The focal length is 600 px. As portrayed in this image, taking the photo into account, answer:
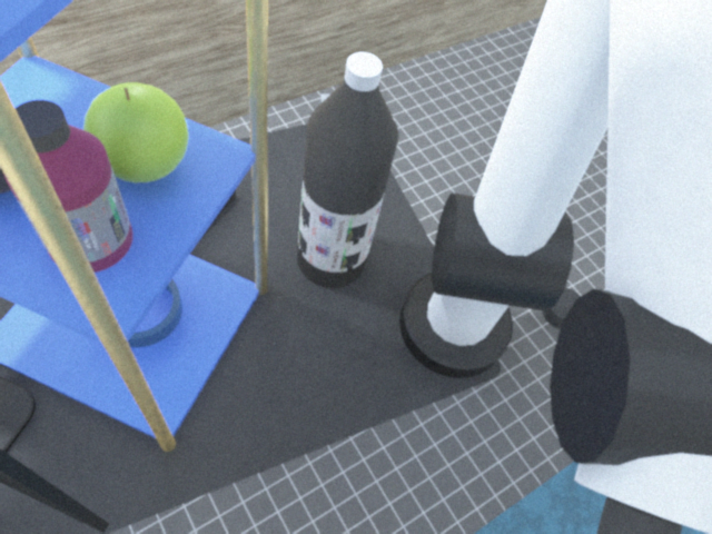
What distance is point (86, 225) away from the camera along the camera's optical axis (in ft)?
1.301

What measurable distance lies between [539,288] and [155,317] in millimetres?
423

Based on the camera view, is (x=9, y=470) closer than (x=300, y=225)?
Yes

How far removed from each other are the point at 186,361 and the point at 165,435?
0.349 ft

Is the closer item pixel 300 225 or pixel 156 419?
pixel 156 419

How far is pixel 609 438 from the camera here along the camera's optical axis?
313 millimetres

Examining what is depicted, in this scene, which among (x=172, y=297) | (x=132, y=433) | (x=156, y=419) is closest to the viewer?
(x=156, y=419)

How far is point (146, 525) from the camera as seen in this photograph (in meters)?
0.589

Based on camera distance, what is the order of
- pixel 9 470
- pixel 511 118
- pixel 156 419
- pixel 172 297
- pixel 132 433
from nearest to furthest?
pixel 9 470 < pixel 511 118 < pixel 156 419 < pixel 132 433 < pixel 172 297

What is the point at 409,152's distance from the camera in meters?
0.884

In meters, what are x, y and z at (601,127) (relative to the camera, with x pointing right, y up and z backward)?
(0.186, 0.106, -0.457)

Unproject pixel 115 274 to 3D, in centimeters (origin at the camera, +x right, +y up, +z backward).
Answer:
(-17.7, -0.5, -44.4)

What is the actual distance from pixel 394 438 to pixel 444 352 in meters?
0.111

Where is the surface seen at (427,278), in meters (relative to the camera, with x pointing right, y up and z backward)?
(0.087, -0.014, -0.734)

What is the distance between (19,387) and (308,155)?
389 millimetres

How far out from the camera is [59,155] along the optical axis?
360 millimetres

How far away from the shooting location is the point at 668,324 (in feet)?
1.045

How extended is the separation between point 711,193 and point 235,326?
1.690 ft

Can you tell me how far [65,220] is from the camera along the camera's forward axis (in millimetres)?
286

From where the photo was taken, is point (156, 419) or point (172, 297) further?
point (172, 297)

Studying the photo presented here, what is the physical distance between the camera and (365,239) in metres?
0.679

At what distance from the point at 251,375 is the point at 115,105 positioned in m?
0.346

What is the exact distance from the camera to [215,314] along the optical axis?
0.704 meters
